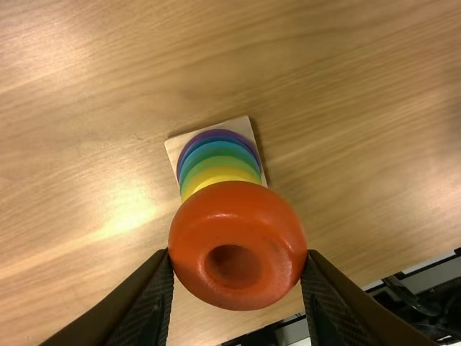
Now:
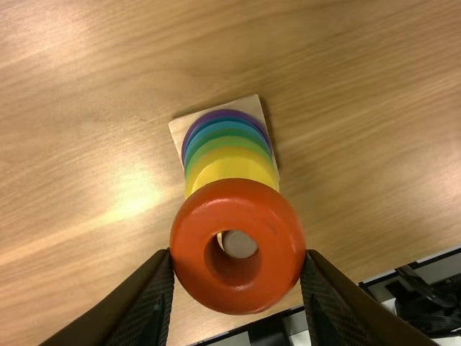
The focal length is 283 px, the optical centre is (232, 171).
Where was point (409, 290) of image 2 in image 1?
[396, 300]
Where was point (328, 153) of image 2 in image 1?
[315, 169]
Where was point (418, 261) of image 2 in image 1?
[404, 272]
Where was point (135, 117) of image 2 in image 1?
[133, 136]
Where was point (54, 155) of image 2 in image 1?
[54, 172]
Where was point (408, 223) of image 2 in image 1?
[392, 234]
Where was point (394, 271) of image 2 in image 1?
[381, 282]
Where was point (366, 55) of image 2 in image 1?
[348, 78]
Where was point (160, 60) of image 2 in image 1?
[157, 83]
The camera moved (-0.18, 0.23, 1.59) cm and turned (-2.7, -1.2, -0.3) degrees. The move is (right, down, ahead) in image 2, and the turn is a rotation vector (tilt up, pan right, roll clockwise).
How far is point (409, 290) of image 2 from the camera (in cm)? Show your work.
Match in image 1: (396, 300)
Lens distortion: small
With the camera's turn undone = (396, 300) rotated by (2.7, 1.2, 0.3) degrees = (400, 287)
Parallax in x = 400 - 409 = -9 px, too small to triangulate
Depth by eye ≈ 34.2 cm
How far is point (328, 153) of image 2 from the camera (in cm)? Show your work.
Match in image 1: (315, 169)
Lens distortion: small
With the camera's turn undone = (315, 169) rotated by (2.7, 1.2, 0.3) degrees = (322, 156)
Parallax in x = 322 - 328 = -6 px, too small to triangulate
Depth by eye ≈ 28.6 cm
